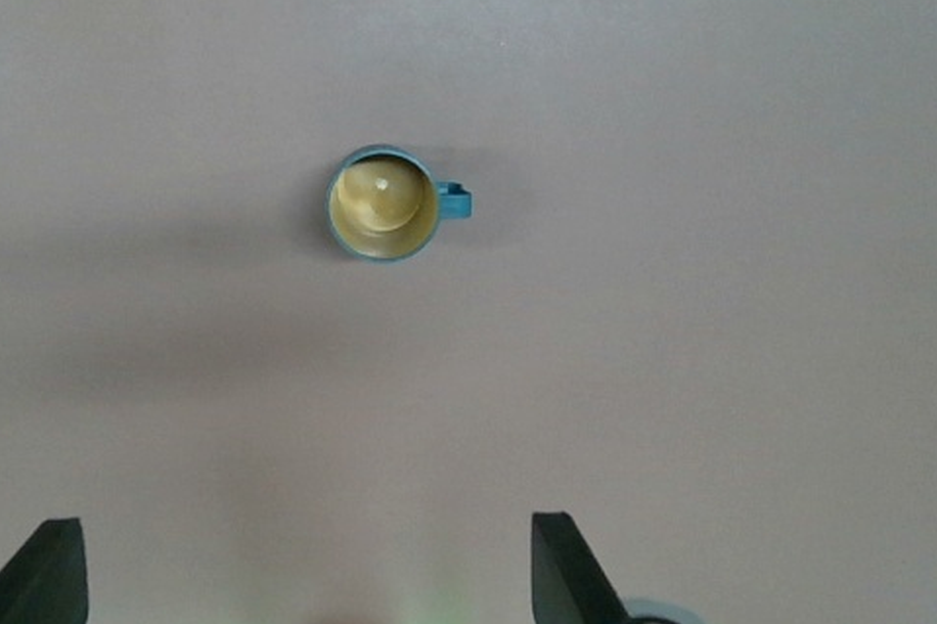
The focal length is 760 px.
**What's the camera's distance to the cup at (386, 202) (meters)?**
Looks like 0.629 m.

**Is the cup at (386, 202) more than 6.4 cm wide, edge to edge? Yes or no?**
yes

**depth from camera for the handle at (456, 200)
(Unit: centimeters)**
It's about 60.4 cm away.

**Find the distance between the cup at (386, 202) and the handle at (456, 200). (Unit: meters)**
I get 0.061 m.

